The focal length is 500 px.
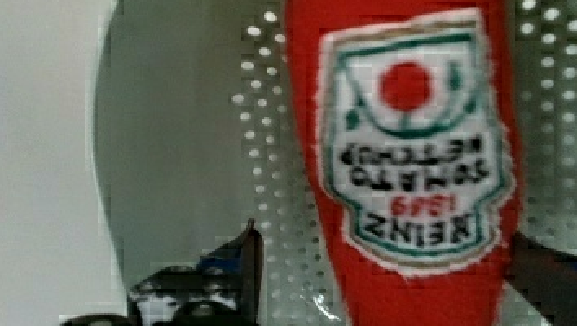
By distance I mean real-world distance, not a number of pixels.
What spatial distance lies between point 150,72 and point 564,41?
143 millimetres

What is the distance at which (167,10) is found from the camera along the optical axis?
0.560 feet

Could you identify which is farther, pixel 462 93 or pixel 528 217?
pixel 528 217

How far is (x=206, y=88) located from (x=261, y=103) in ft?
0.07

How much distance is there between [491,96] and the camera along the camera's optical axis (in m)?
0.13

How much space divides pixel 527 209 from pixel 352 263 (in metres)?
0.07

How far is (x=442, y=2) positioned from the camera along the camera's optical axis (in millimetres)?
128

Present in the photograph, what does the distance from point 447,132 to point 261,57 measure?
0.256 feet

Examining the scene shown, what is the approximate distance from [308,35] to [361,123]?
2.9cm

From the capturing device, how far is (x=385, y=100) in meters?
0.14

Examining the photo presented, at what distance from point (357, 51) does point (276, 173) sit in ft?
0.25

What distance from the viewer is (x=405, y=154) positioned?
5.45 inches

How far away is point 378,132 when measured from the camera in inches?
5.46

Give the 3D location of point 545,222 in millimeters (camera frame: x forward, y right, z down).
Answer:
(183, 93, 21)

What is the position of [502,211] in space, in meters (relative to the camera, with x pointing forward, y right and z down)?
(0.142, 0.060, 0.013)

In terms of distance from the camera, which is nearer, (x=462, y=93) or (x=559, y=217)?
(x=462, y=93)

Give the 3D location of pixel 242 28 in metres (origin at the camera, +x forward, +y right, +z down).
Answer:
(0.178, -0.017, -0.048)

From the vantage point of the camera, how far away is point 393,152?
0.456 ft

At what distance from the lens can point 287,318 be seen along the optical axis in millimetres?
210

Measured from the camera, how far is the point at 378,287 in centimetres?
15.2
